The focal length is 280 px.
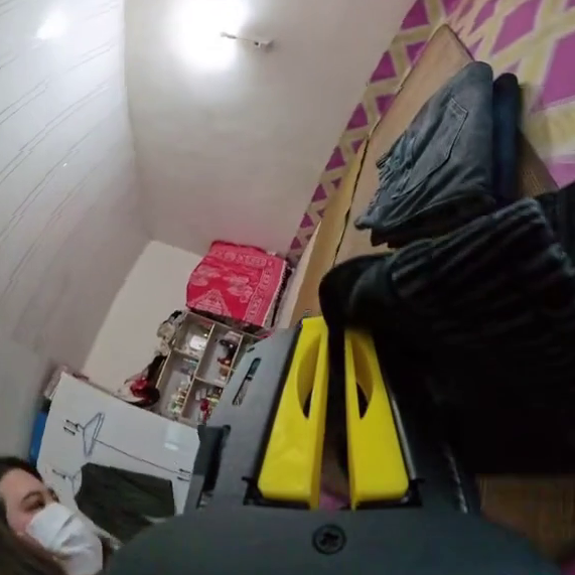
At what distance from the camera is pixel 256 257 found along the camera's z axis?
3.699 metres

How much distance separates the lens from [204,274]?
141.66 inches

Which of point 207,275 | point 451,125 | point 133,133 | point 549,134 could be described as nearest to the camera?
point 549,134

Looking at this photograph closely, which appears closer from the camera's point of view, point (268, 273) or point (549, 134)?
point (549, 134)

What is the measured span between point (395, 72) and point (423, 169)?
1665mm

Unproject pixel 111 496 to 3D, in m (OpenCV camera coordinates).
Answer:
(-1.927, 2.021, 2.164)

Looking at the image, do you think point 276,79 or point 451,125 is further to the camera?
point 276,79

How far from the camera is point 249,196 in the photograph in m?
3.000

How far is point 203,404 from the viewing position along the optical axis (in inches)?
128.87

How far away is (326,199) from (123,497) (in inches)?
142.03

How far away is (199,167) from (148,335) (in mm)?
2190

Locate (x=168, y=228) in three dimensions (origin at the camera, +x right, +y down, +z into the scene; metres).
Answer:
(-1.666, -0.839, 3.853)

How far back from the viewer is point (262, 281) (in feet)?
11.746

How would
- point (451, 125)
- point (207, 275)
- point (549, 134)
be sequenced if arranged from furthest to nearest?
point (207, 275)
point (451, 125)
point (549, 134)

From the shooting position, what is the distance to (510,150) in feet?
0.920

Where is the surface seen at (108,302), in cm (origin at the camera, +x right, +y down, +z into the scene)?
(-246.5, 14.4, 356.9)

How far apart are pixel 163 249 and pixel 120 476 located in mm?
3072

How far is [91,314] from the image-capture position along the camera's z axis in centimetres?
325.0

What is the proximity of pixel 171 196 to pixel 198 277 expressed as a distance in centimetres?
104.3

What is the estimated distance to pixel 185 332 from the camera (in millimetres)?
3566

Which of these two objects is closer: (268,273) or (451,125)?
(451,125)

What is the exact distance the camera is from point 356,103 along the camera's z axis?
1803 mm

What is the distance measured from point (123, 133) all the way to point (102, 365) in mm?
2713
